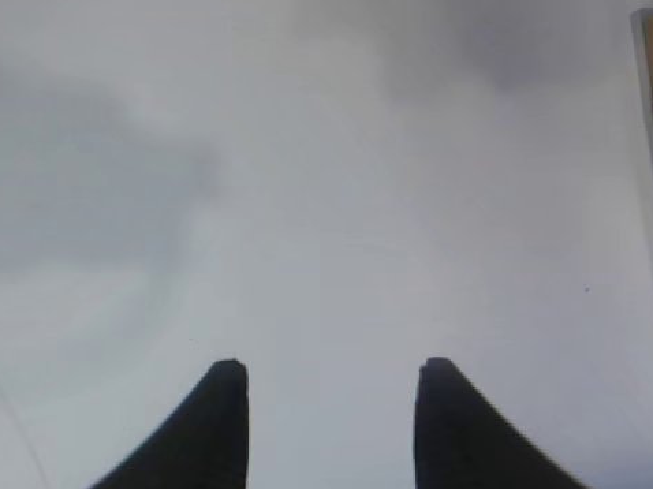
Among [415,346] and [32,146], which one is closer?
[32,146]

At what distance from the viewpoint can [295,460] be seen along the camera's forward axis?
0.26 metres

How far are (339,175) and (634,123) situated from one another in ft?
0.39

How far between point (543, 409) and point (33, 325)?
7.77 inches

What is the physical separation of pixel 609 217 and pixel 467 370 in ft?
0.27

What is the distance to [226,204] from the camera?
0.24m

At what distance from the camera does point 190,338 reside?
24.9 centimetres

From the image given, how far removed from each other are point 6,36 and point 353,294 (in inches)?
5.96

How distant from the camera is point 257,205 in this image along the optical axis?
24.6cm

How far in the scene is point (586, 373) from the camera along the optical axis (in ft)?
0.90

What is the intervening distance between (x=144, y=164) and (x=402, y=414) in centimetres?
13.7

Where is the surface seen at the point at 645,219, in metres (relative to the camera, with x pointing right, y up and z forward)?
(0.127, 0.010, 0.270)

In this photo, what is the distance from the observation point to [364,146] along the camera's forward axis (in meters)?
0.25

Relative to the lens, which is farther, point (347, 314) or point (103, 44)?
point (347, 314)

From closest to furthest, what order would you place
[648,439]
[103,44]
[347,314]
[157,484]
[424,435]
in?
[157,484]
[424,435]
[103,44]
[347,314]
[648,439]

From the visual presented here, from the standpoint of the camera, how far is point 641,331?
27.6cm

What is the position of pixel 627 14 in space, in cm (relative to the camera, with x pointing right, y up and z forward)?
(11.5, 8.8, 25.9)

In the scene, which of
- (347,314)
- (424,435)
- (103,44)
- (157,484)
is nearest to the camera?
(157,484)

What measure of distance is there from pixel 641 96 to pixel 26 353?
9.81 inches

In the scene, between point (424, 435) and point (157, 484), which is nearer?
point (157, 484)

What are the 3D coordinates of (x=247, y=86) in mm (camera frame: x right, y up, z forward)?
(-28, 57, 240)

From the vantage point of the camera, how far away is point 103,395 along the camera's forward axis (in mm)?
247

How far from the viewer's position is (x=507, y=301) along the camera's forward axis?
0.27 meters
